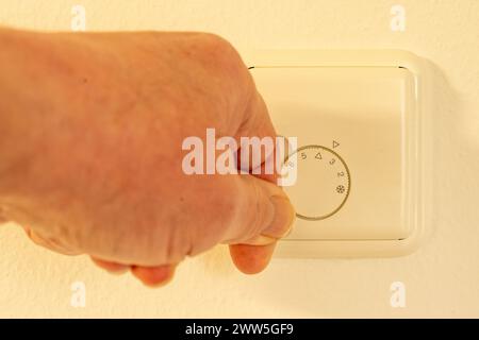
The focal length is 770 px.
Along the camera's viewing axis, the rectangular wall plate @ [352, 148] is 30.3 centimeters out.
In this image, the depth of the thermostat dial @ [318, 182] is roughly 30.6 centimeters.
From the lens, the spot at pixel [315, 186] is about 30.5 centimeters away.
